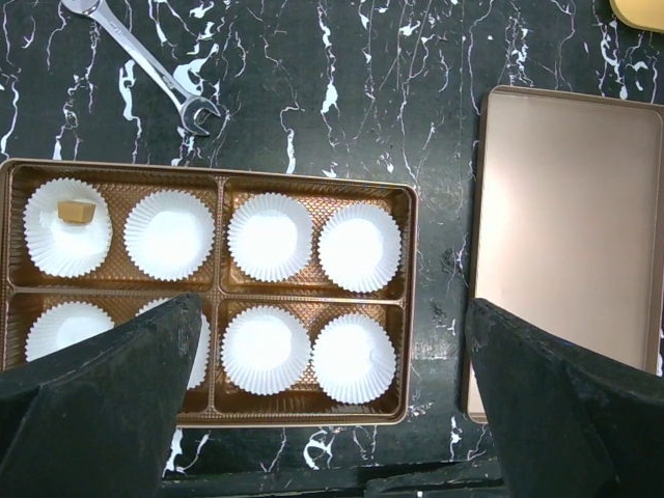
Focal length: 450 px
Is it the case that pixel (372, 278) lies farther from the camera than pixel (8, 437)?
[A] No [B] Yes
B

Is it the case that pixel (319, 161) lies farther from the camera than the brown box seen at (218, 174)?
[A] No [B] Yes
B

Is it the case that pixel (14, 254) lies farther from the camera than pixel (504, 196)?
[A] No [B] Yes
A

how far away is pixel (504, 196) from the metal wrench seen at (150, 62)
[A] 20.0 cm [B] 34.7 cm
B

Find the depth of pixel (442, 188).
[A] 63.1 cm [B] 93.1 cm [C] 28.9 cm [D] 42.7 cm
D

Please tell me the depth of the metal wrench seen at (150, 62) as seen from the camera.
[A] 168.6 cm [B] 39.3 cm [C] 81.4 cm
B

In this picture, how far from the camera is pixel (486, 245)?
[A] 94.3 cm [B] 43.2 cm
B

